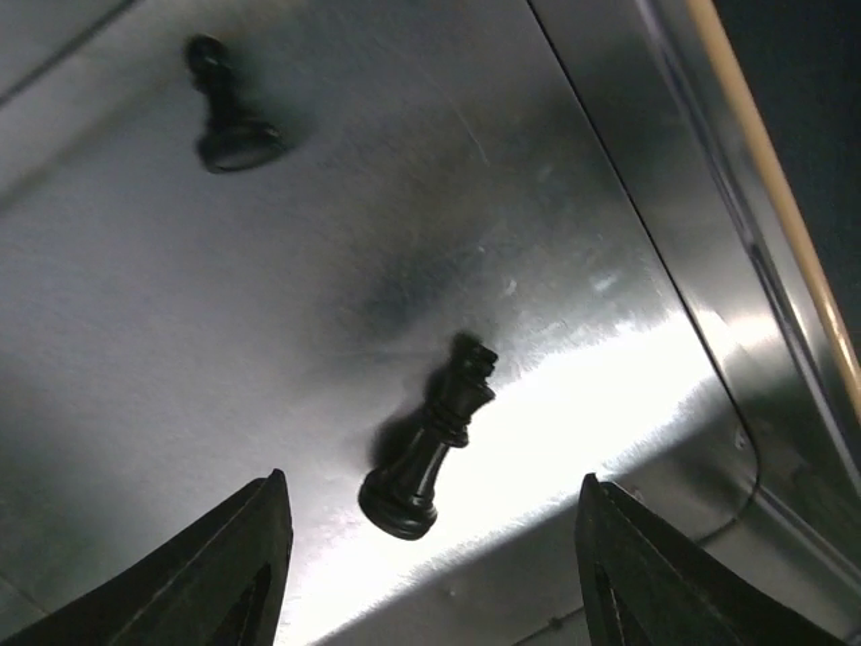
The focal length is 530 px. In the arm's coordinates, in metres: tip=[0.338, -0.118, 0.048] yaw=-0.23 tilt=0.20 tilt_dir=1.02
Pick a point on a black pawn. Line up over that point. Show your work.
Black pawn: pixel (237, 141)
Where the gripper would land: (428, 428)
Error right in the picture ≈ -0.039 m
Error up in the picture ≈ 0.066 m
Picture right, in the arm's axes = (cos(yaw), sin(yaw)) = (cos(-0.23), sin(-0.23)) = (0.974, -0.228)
Picture up, in the arm's axes = (-sin(yaw), cos(yaw)) = (0.228, 0.974)
Move = error right × picture right + error up × picture up = -0.039 × (0.974, -0.228) + 0.066 × (0.228, 0.974) = (-0.023, 0.073) m
Goal = tip + move = (0.338, -0.118) + (-0.023, 0.073) = (0.315, -0.045) m
Distance to move = √((-0.023)² + 0.073²) = 0.077 m
Lined up already (within 0.02 m)? 0.077 ≥ 0.02, so no
